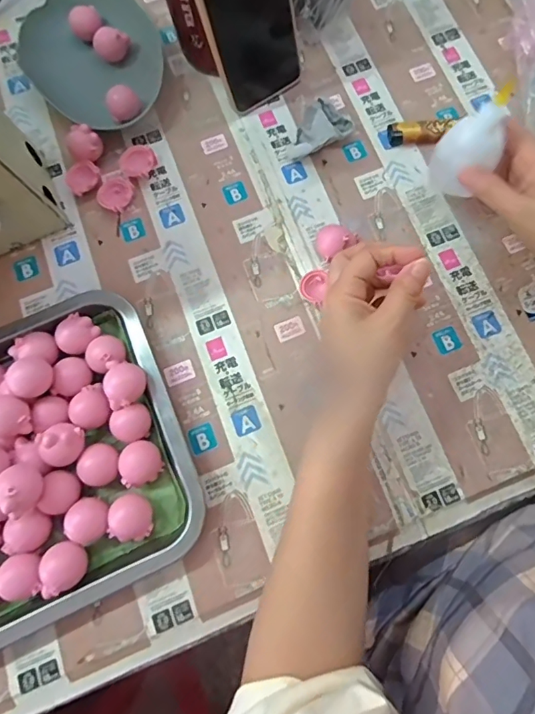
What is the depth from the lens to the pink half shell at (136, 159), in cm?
43.1
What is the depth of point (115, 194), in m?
0.414
